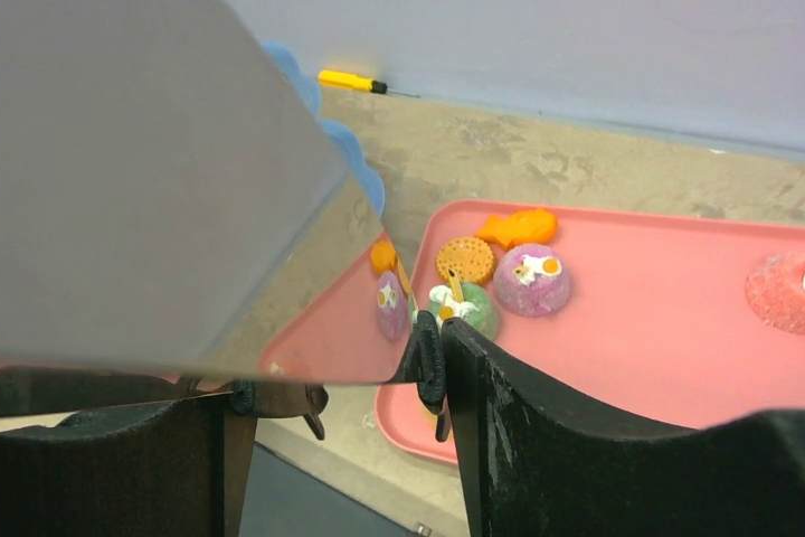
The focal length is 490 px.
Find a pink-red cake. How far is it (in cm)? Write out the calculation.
Pixel: (786, 304)
Edges: (784, 254), (784, 329)
Span in pixels = 329 - 254 = 75 px
Actual span: about 4.9 cm
Depth = focal length * actual span / span in pixels = 490 * 4.9 / 75 = 32.0 cm
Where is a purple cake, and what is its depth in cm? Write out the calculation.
Pixel: (532, 276)
Edges: (494, 280), (569, 280)
Span in pixels = 569 - 494 = 75 px
Actual span: about 5.2 cm
Depth = focal length * actual span / span in pixels = 490 * 5.2 / 75 = 34.0 cm
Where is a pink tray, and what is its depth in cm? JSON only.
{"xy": [657, 341], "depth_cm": 33.2}
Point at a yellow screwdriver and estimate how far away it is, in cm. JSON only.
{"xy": [334, 78], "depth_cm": 60.0}
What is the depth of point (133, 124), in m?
0.06
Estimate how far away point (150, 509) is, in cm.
6.7
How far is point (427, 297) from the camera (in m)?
0.39
